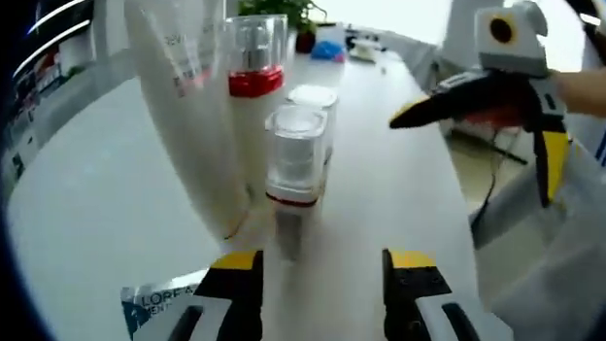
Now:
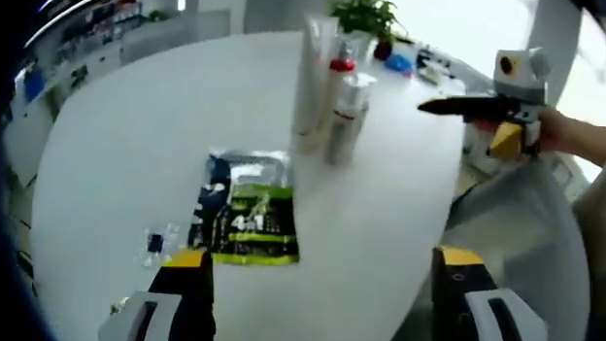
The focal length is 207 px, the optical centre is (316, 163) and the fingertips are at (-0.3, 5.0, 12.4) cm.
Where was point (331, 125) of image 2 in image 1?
[274, 211]
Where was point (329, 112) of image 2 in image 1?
[258, 182]
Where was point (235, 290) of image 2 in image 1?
out of view
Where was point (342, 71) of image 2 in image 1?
[259, 95]
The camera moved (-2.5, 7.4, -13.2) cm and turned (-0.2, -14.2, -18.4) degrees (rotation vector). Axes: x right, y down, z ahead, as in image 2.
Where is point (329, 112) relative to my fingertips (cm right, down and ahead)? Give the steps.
Same point in image 1: (258, 182)
Lens distortion: small
Without the rotation = (258, 182) rotated by (0.2, 14.2, 18.4) degrees = (307, 170)
Shift in y = 170 − 112 = 58 px
Pixels from centre = 170 − 163 = 7 px
Depth = (focal length × move down − pixels from centre × move ahead) / shift = (207 × 7.4 − 7 × (-13.2)) / 58 = (1531.8 − (-92.4)) / 58 = 1624.2 / 58 = 28.0 cm
Right of the camera ≈ 1.9 cm
Down from the camera ≈ -7.0 cm
From the fingertips = (right, down, depth) − fingertips = (1.9, -7.0, 28.0) − (-0.3, 5.0, 12.4) = (2.2, -12.0, 15.6) cm
Would the fingertips close on that exact spot? no
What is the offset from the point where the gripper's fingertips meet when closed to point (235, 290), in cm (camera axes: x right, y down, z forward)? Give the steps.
Same point in image 1: out of view, so can't triangulate
Estimated depth ≈ 15.0 cm
Right of the camera ≈ -7.3 cm
Down from the camera ≈ 11.5 cm
From the fingertips = (right, down, depth) − fingertips = (-7.3, 11.5, 15.0) − (-0.3, 5.0, 12.4) = (-7.0, 6.5, 2.6) cm
Would the fingertips close on that exact spot? no
